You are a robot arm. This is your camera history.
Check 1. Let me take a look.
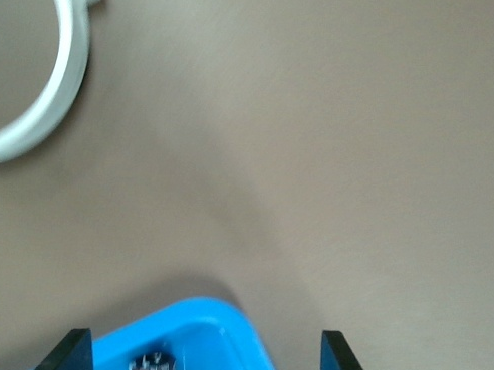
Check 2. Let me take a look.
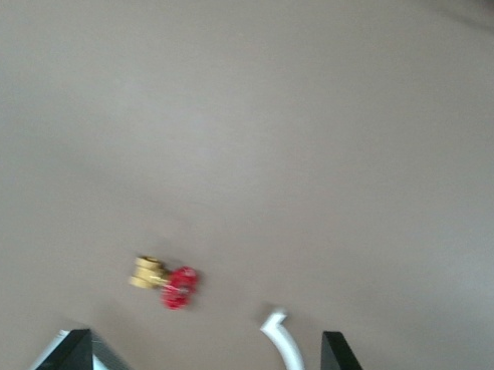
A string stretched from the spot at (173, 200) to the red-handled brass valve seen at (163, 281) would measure 10 cm.
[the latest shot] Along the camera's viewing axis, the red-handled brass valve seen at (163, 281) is 45 cm out.
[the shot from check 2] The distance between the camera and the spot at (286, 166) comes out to 46 cm.
